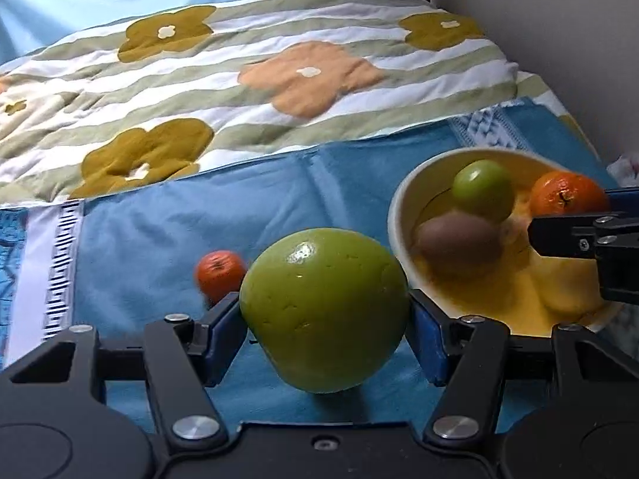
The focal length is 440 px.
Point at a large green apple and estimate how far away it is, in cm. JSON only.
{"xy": [325, 302], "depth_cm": 11.9}
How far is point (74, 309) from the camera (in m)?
0.305
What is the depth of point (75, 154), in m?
0.753
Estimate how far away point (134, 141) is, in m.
0.753
